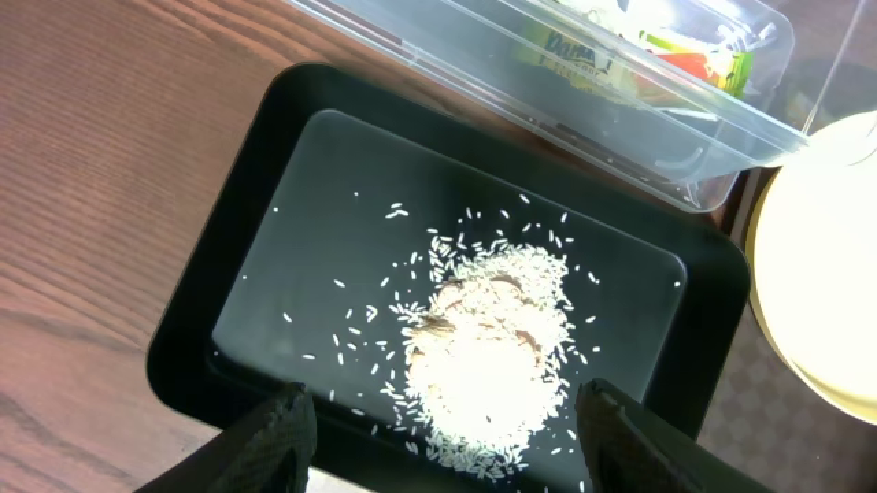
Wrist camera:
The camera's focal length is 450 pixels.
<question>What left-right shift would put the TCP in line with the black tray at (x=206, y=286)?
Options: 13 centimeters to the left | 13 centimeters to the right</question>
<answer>13 centimeters to the left</answer>
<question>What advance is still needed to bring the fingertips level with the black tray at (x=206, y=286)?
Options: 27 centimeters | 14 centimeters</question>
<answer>14 centimeters</answer>
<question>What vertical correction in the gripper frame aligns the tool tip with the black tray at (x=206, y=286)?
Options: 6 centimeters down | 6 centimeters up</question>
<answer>6 centimeters down</answer>
